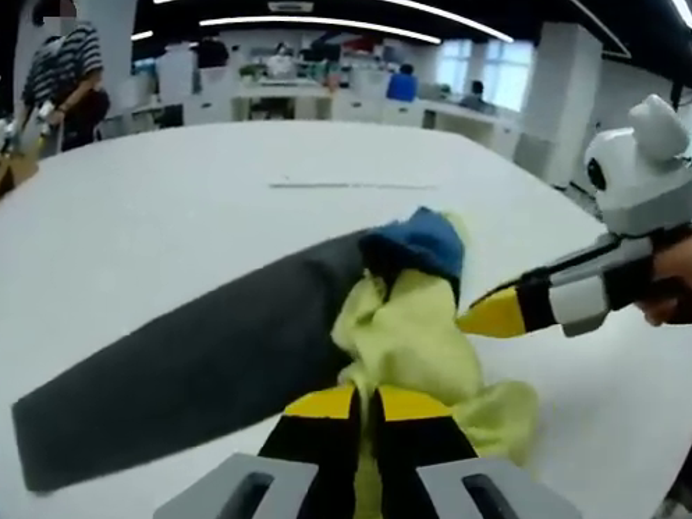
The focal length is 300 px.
From where the picture was taken, the white table seen at x=185, y=199 is about 0.39 meters away.
The range from the camera to the thin strip seen at x=352, y=184 is 0.48 meters.
Measured from the camera, the spot at pixel x=313, y=245 is 0.31 meters away.
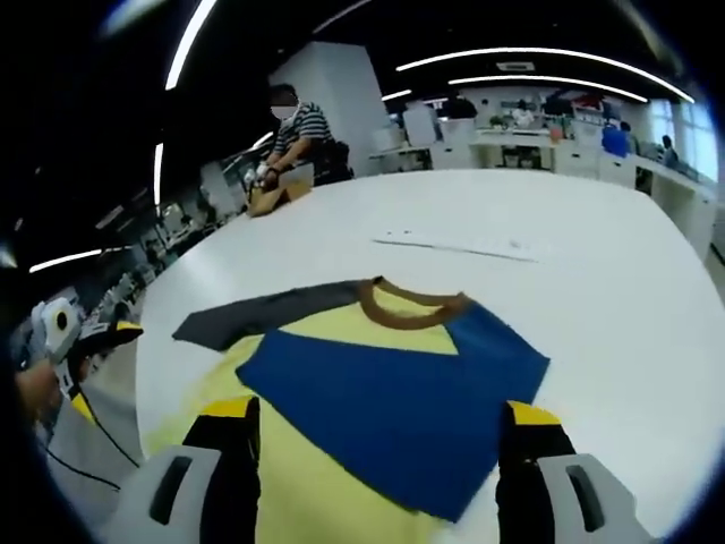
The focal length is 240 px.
From where the picture was taken, the pale strip seen at x=459, y=244 is about 0.36 meters away.
The range from the camera to the blue sleeve seen at x=397, y=397 is 0.19 meters.
Measured from the camera, the spot at pixel x=315, y=100 is 1.98 meters away.
